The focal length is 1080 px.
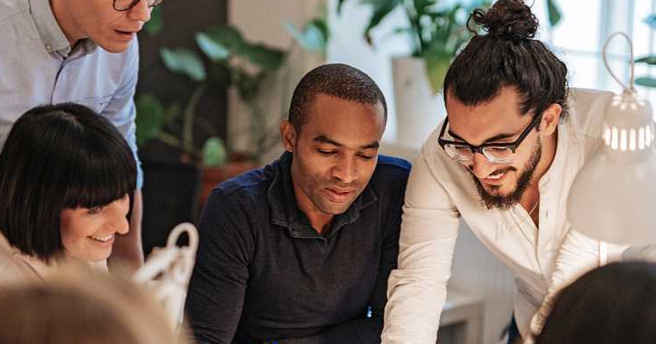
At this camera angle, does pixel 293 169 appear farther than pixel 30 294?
Yes

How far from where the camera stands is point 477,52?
2.01 metres

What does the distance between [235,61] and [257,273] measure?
214 cm

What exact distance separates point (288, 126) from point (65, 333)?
1453mm

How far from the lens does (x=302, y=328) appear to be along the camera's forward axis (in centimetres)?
222

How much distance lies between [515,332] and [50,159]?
1.21m

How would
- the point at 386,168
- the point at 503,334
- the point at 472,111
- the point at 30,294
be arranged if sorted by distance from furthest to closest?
the point at 503,334 → the point at 386,168 → the point at 472,111 → the point at 30,294

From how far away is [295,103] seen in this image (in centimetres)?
222

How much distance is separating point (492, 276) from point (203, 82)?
160 centimetres

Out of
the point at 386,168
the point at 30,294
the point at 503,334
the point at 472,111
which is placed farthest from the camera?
the point at 503,334

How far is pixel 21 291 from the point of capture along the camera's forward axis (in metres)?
0.85

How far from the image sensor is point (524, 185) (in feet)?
6.83

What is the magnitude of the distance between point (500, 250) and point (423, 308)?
0.71ft

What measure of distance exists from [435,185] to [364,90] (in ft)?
0.78

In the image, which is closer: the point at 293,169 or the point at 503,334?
the point at 293,169

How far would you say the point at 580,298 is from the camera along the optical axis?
3.29 ft

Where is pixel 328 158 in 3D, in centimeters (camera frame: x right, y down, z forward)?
(0, -3, 214)

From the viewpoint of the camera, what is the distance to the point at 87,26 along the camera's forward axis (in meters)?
2.09

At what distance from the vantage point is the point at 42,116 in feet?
6.04

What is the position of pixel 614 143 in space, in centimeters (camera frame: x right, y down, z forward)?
(41, -4, 152)

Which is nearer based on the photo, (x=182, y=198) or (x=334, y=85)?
(x=334, y=85)

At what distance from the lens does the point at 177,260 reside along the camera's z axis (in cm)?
161

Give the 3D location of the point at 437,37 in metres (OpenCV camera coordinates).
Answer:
(0.37, -0.45, 3.62)
